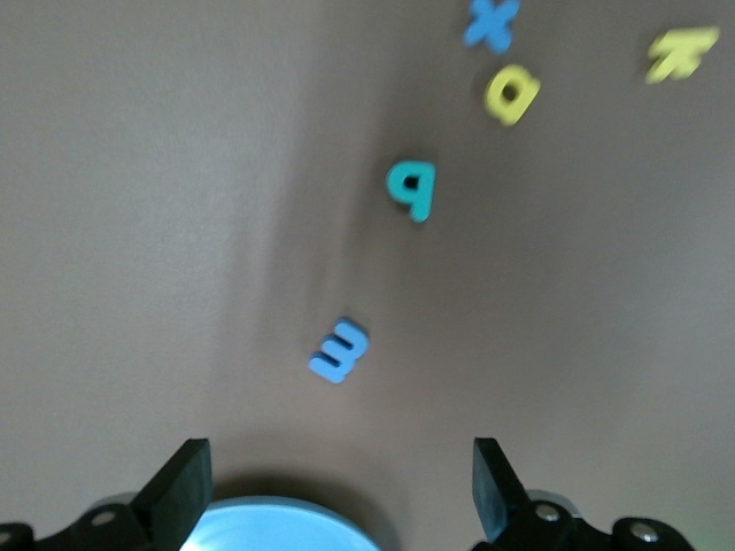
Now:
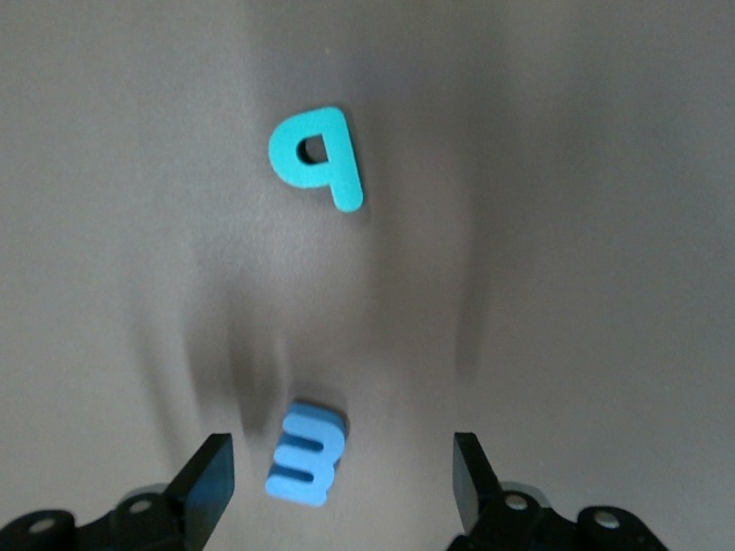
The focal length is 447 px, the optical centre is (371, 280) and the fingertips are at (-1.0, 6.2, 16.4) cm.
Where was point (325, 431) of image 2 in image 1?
[357, 339]
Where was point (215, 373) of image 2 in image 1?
[289, 284]
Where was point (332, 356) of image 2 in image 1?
[374, 298]
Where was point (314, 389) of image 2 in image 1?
[356, 314]
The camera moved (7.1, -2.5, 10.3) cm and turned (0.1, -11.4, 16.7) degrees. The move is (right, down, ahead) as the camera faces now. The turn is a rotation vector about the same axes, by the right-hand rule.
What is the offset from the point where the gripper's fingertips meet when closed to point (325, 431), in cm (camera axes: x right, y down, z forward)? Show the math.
Same point in image 1: (357, 339)
Lens distortion: small
With the camera's turn undone = (357, 339) rotated by (-0.1, 11.4, -16.7) degrees = (464, 329)
Shift in x = 464 − 325 = 139 px
Pixels from centre = 464 − 371 = 93 px
Depth = (focal length × move right − pixels from centre × move ahead) ÷ shift = (447 × 7.1 − 93 × 10.3) ÷ 139 = (3173.7 − 957.9) ÷ 139 = 2215.8 ÷ 139 = 15.9 cm
Right of the camera = (x − centre x) × depth ÷ focal length = (325 − 371) × 15.9 ÷ 447 = -1.6 cm
Down from the camera = (y − centre y) × depth ÷ focal length = (431 − 280) × 15.9 ÷ 447 = 5.4 cm
From the fingertips = (right, down, depth) − fingertips = (-1.6, 5.4, 15.9) − (-1.0, 6.2, 16.4) = (-0.6, -0.8, -0.5) cm
Between the fingers? yes
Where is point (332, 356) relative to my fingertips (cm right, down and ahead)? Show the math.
Same point in image 1: (374, 298)
Lens distortion: small
With the camera's turn undone = (374, 298) rotated by (-0.1, 11.4, -16.7) degrees = (468, 284)
Shift in x = 468 − 332 = 136 px
Pixels from centre = 468 − 371 = 97 px
Depth = (focal length × move right − pixels from centre × move ahead) ÷ shift = (447 × 7.1 − 97 × 10.3) ÷ 136 = (3173.7 − 999.1) ÷ 136 = 2174.6 ÷ 136 = 16.0 cm
Right of the camera = (x − centre x) × depth ÷ focal length = (332 − 371) × 16.0 ÷ 447 = -1.4 cm
Down from the camera = (y − centre y) × depth ÷ focal length = (356 − 280) × 16.0 ÷ 447 = 2.7 cm
From the fingertips = (right, down, depth) − fingertips = (-1.4, 2.7, 16.0) − (-1.0, 6.2, 16.4) = (-0.4, -3.5, -0.4) cm
Between the fingers? no
